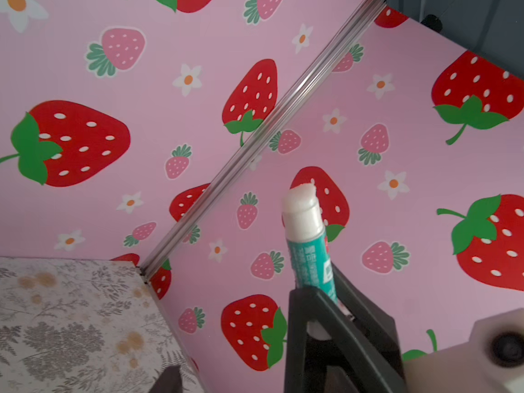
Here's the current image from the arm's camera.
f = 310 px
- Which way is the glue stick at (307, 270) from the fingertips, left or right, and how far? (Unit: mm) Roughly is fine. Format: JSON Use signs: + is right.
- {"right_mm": 25}
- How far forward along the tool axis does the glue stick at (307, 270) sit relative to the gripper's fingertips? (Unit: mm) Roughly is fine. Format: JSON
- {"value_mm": 70}
